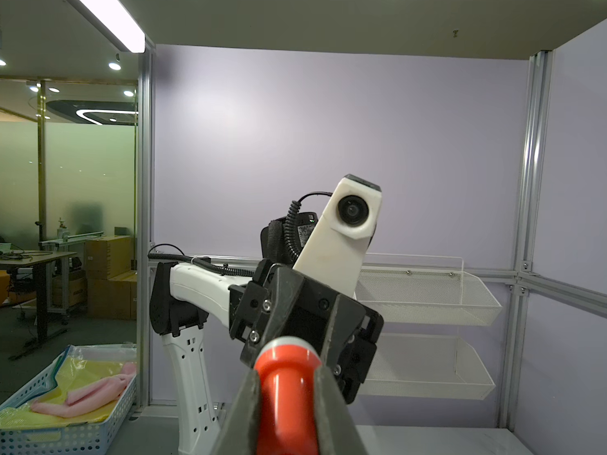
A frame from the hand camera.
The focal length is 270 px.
Query: hey which is further back, the spot at pixel (563, 247) or the stamp at (286, 408)
(1) the spot at pixel (563, 247)
(2) the stamp at (286, 408)
Result: (1)
Query: Say how far the spot at pixel (72, 451) is from the stamp at (286, 408).
(1) 56.9 inches
(2) 31.8 inches
(3) 101.8 inches
Result: (2)
Query: How much depth separates the spot at pixel (302, 271) from the spot at pixel (577, 266)?
(1) 45.9 inches
(2) 28.2 inches
(3) 17.4 inches
(4) 10.7 inches
Result: (3)
Query: The spot at pixel (72, 451) — depth?
(1) 11.9 inches
(2) 22.1 inches
(3) 41.2 inches
(4) 76.7 inches
Result: (2)
Query: Let me know whether the spot at pixel (448, 369) is farther from the camera than 60 inches.
(1) No
(2) Yes
Result: (1)
Query: What distance separates the spot at pixel (511, 424) from the camera?
(1) 31.6 inches
(2) 61.7 inches
Result: (1)
Query: Looking at this photo, what's the depth of the spot at pixel (308, 384)?
(1) 1.6 inches
(2) 3.4 inches
(3) 7.1 inches
Result: (2)
